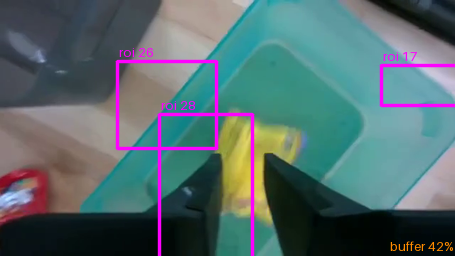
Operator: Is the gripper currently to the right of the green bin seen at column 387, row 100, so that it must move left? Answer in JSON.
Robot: {"result": false}
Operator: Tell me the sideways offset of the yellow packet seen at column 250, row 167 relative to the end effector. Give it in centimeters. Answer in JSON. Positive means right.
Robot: {"right_cm": 0.5}
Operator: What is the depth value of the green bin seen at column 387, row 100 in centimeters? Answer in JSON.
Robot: {"result_cm": 18.3}
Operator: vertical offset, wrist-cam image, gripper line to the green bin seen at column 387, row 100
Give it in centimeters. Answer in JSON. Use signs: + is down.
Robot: {"down_cm": -1.1}
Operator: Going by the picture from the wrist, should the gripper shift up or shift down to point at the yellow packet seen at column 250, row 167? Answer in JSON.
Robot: {"result": "down"}
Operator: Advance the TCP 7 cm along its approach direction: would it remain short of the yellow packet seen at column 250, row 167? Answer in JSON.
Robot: {"result": false}
